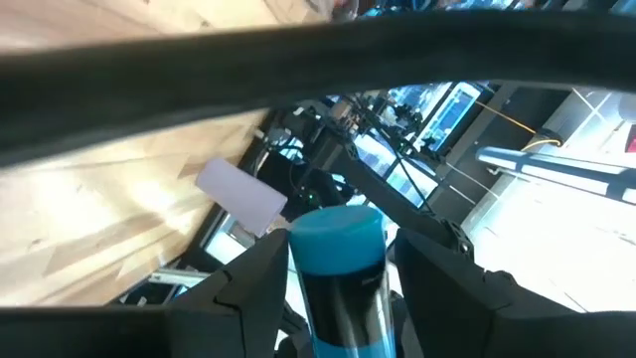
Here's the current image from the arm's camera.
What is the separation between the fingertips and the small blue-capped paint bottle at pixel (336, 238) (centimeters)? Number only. 1.8
